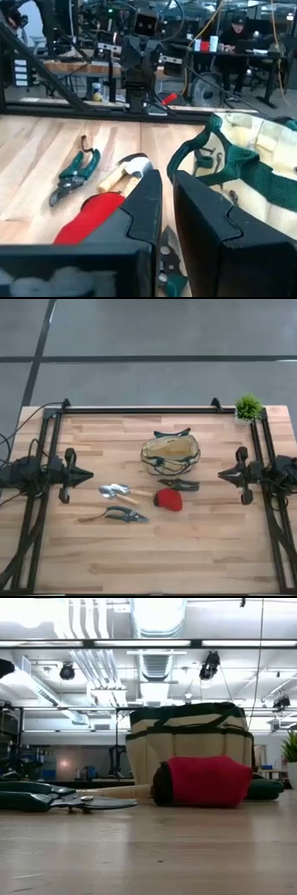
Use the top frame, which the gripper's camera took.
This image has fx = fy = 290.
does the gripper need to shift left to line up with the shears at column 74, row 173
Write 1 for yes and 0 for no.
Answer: 1
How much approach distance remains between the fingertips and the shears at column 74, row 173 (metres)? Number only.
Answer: 0.308
